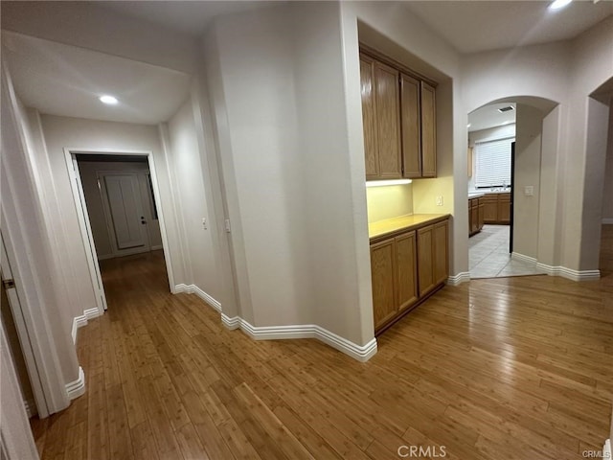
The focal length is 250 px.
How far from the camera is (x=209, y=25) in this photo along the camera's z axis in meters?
2.06

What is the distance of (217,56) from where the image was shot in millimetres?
2043

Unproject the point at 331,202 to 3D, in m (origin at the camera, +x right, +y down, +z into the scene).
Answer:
(0.20, -0.22, 1.94)

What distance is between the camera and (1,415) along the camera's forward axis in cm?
96

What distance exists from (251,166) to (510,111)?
6195 mm

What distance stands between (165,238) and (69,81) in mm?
2130

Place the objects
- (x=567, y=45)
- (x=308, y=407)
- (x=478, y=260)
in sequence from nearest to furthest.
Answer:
1. (x=308, y=407)
2. (x=567, y=45)
3. (x=478, y=260)

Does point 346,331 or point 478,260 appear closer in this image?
point 346,331

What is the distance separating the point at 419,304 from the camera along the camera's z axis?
2770 millimetres

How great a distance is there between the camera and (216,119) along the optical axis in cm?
224

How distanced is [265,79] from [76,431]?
2.81 m

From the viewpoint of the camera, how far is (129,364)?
220 centimetres

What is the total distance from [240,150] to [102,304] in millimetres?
3059

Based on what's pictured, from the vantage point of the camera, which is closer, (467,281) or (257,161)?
(257,161)

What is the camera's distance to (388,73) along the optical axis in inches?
93.3

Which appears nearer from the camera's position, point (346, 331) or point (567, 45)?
point (346, 331)

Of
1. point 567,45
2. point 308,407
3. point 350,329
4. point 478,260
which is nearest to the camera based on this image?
point 308,407

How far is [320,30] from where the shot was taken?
1.78 metres

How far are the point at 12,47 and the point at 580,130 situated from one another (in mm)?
5372

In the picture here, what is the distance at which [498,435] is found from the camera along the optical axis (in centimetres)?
131

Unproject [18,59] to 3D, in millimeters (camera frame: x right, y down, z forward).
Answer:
(-2126, -1256, 1812)

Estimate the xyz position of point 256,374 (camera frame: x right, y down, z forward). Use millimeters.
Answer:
(-394, 1129, 1923)

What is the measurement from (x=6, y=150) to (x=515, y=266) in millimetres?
5606
